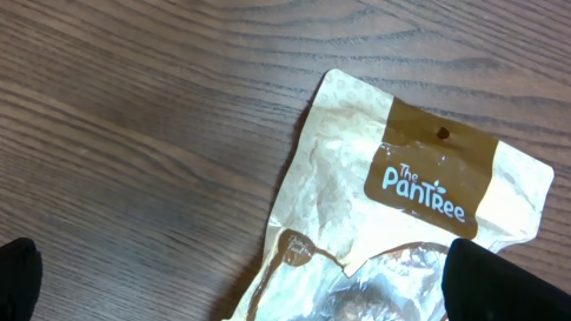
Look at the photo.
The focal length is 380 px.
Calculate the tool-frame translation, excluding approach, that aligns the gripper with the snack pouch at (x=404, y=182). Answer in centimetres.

To line the gripper up with the snack pouch at (x=404, y=182) in its own frame, it should move 9.5 cm to the right and 5.2 cm down.

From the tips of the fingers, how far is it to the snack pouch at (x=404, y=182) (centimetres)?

The Euclidean distance from the gripper fingertips to the snack pouch at (x=404, y=182) is 15.4 cm.

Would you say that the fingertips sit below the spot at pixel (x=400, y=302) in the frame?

No.

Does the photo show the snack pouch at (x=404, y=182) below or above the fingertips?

In the photo, the snack pouch at (x=404, y=182) is above the fingertips.

